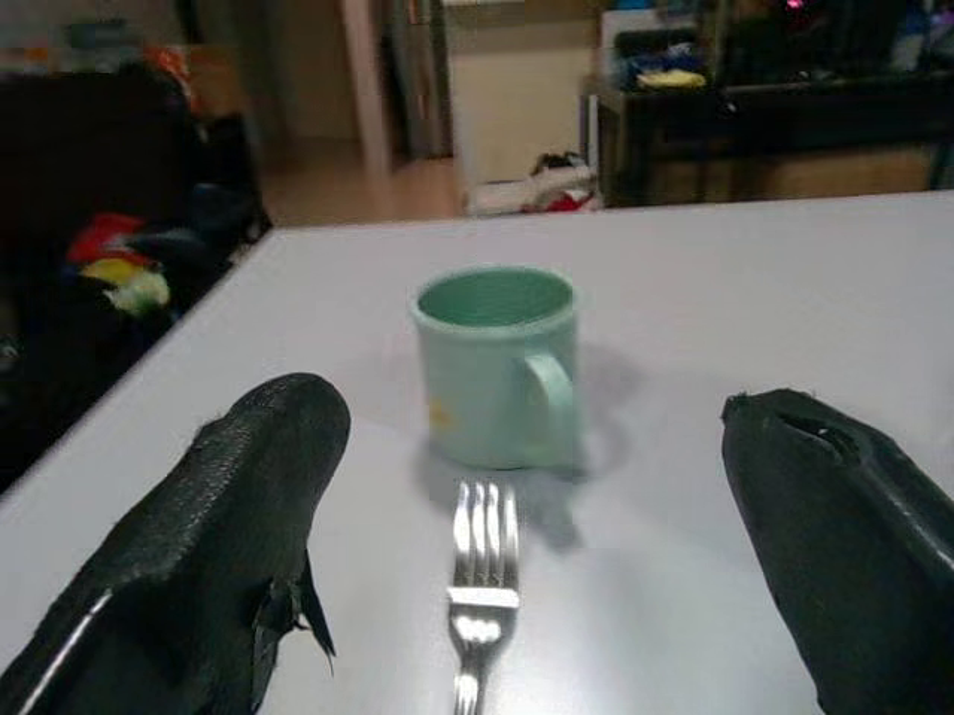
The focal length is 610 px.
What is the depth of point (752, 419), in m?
0.089
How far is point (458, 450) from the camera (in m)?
0.284
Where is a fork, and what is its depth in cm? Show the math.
Location: (482, 572)
Edge pixels: (447, 597), (519, 597)
Span in the image = 519 - 447 = 72 px
Physical span ≈ 2.6 cm
Depth = focal length · physical span / span in the image = 610 · 2.6 / 72 = 22.0 cm
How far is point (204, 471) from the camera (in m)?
0.067
